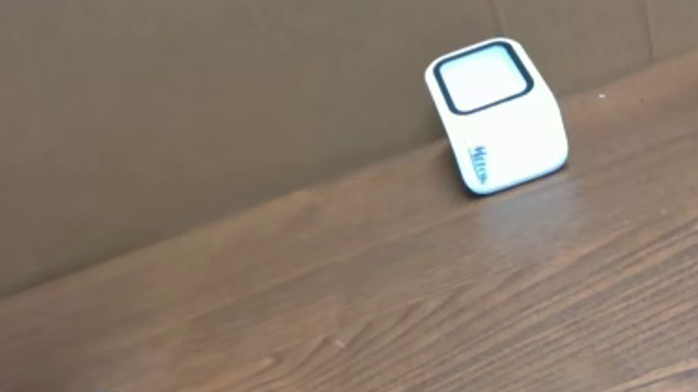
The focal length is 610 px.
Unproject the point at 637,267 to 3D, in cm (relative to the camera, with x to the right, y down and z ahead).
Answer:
(17.5, 4.4, 34.9)

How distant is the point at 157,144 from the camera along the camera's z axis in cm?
64.4

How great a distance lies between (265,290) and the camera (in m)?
0.492

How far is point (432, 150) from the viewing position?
1.988ft

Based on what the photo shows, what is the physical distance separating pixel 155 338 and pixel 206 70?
0.860 ft

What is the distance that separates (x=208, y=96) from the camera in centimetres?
62.2

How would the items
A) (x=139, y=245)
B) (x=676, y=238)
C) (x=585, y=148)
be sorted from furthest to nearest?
(x=139, y=245) > (x=585, y=148) > (x=676, y=238)

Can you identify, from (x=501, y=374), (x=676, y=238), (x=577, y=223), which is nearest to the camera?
(x=501, y=374)

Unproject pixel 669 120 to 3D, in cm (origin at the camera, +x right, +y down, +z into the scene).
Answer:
(27.0, -6.4, 48.4)

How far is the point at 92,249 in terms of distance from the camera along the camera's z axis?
2.289ft

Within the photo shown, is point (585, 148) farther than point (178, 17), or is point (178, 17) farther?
point (178, 17)

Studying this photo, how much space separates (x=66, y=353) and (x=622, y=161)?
1.575 feet

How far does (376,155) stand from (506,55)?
18.7cm

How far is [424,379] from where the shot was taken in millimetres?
339

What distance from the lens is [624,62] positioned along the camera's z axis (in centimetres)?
60.1

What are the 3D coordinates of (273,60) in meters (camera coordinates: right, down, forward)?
(-0.071, -0.131, 0.605)

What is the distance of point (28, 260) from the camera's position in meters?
0.703

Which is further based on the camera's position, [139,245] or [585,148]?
[139,245]

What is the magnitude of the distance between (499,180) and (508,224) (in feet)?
0.171

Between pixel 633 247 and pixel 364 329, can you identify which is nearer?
pixel 633 247

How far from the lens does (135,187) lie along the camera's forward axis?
66.5 cm

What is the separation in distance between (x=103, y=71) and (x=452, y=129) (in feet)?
1.139

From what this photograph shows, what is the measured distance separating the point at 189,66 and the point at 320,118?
0.437 ft
